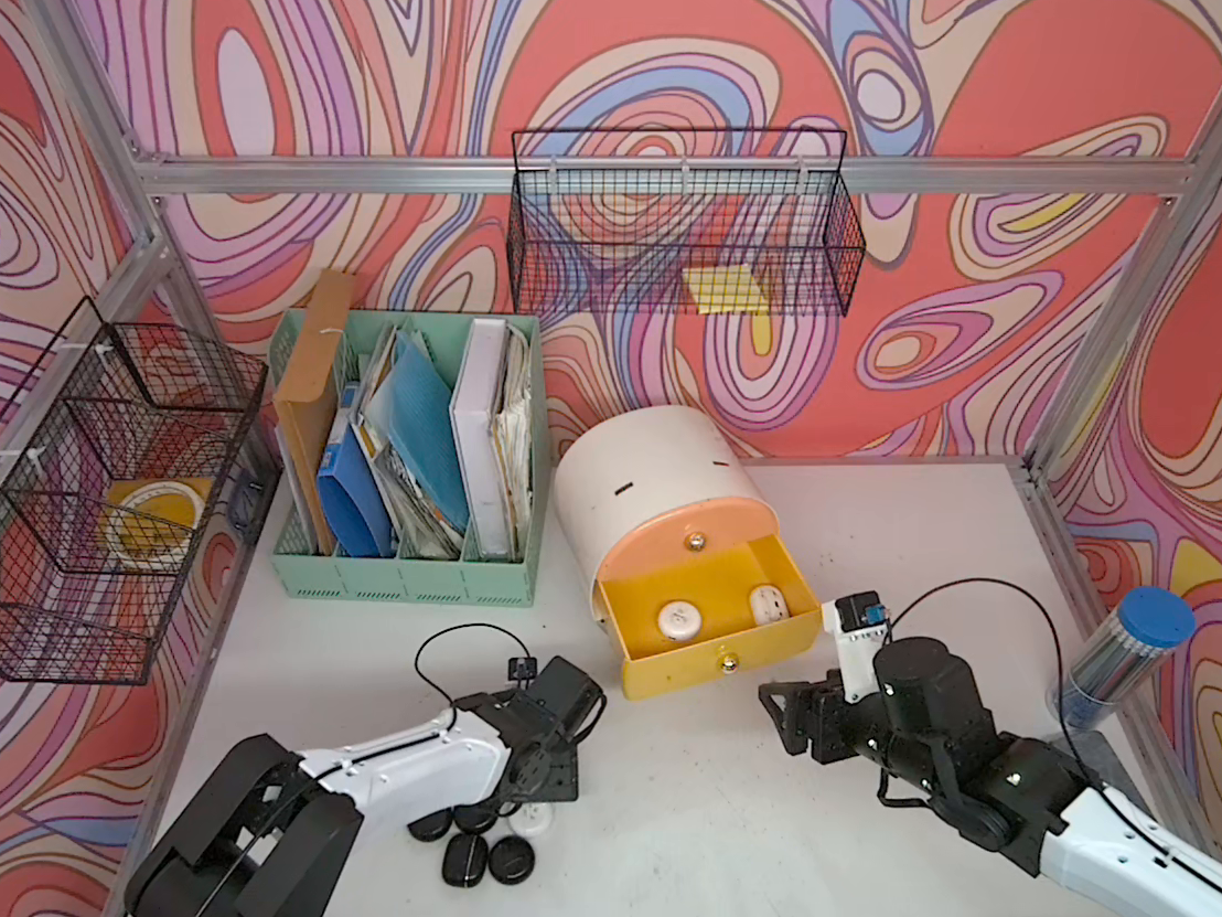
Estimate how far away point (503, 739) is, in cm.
62.9
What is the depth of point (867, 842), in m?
0.878
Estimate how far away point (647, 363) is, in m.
1.138
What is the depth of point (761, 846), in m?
0.870
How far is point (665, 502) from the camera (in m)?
0.859
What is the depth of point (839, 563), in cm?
112.0
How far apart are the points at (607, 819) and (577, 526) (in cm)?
33.0
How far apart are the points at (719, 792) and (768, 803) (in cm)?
5.5
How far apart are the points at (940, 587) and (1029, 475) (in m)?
0.678
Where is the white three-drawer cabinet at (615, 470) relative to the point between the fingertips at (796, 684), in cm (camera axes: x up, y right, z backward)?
22.4, -18.1, -11.7
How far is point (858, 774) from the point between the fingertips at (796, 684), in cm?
12.3
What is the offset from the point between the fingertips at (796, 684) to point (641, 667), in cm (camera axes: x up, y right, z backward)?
1.7, -15.6, -0.2
